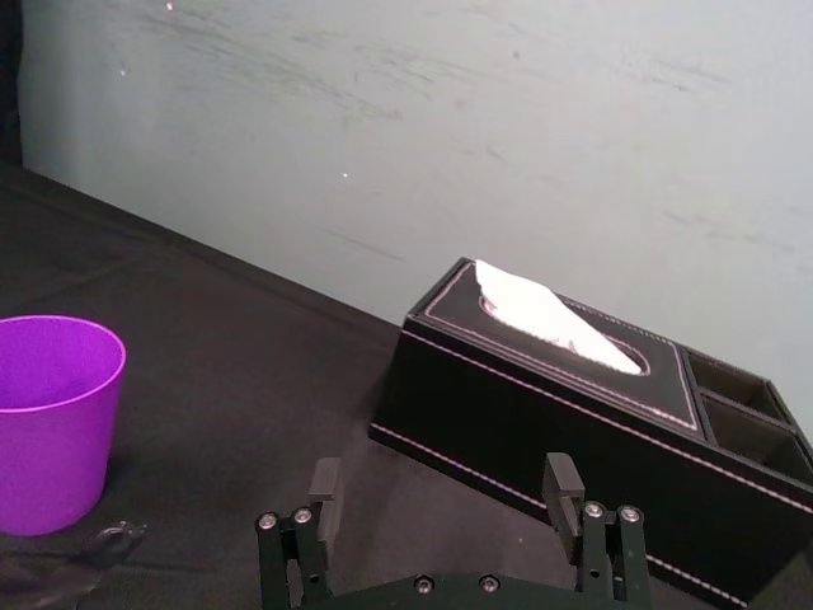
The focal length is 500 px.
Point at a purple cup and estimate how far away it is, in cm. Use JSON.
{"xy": [60, 362], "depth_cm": 23.5}
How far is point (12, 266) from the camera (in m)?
0.380
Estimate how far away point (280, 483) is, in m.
0.278
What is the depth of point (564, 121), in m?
0.576
